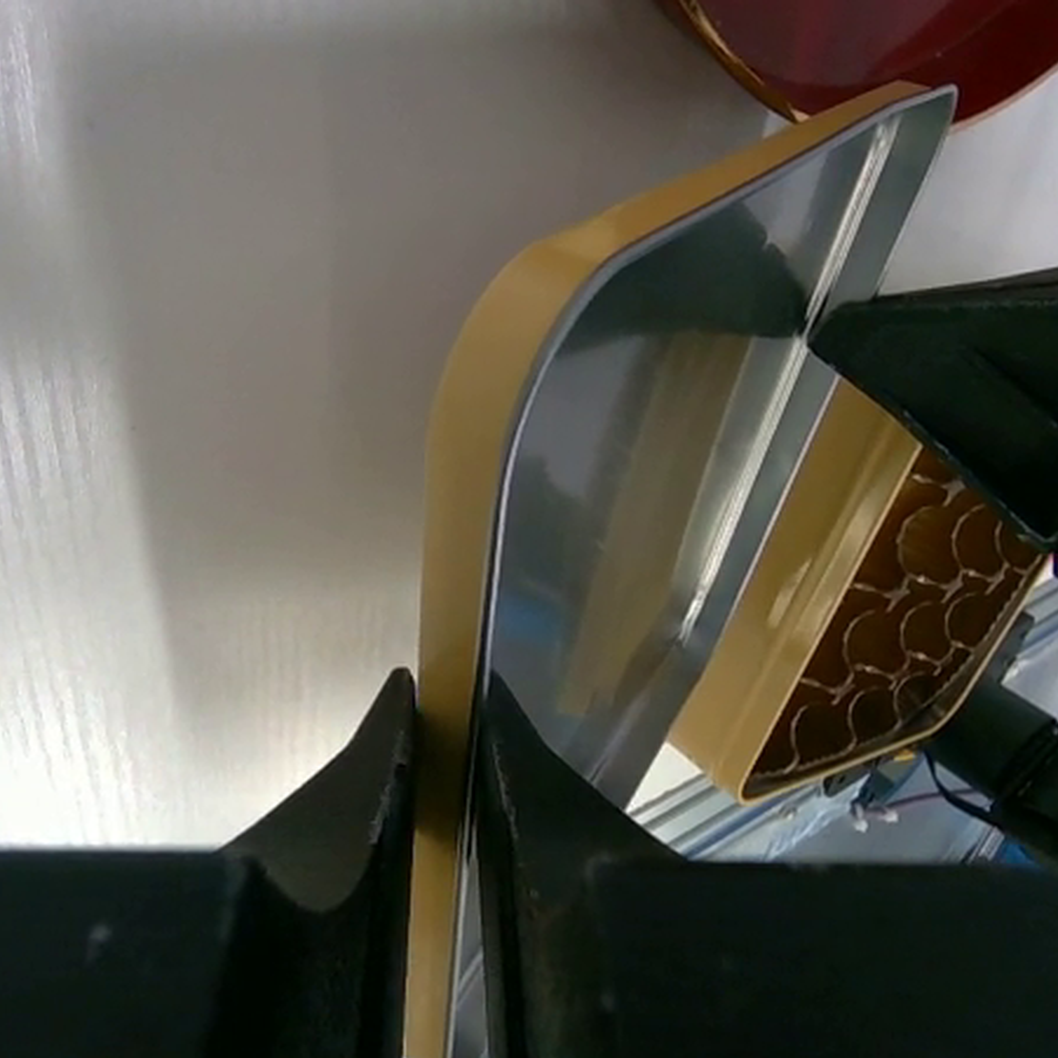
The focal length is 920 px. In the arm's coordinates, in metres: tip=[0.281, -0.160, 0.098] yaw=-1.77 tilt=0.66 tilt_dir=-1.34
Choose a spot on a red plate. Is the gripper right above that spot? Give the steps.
Red plate: pixel (808, 57)
Going straight down, the gripper lands at: (227, 469)
Error right in the picture: about 0.169 m
Error up in the picture: about 0.073 m
Picture right, in the arm's axes = (cos(yaw), sin(yaw)) = (cos(-1.77), sin(-1.77)) = (-0.198, -0.980)
Picture up, in the arm's axes = (-sin(yaw), cos(yaw)) = (0.980, -0.198)
Move = error right * picture right + error up * picture up = 0.169 * (-0.198, -0.980) + 0.073 * (0.980, -0.198) = (0.038, -0.180) m
New position = tip + move = (0.281, -0.160) + (0.038, -0.180) = (0.319, -0.340) m
Length of the move = sqrt(0.038^2 + (-0.180)^2) = 0.184 m
Lined up (within 0.02 m)? 0.184 >= 0.02, so no
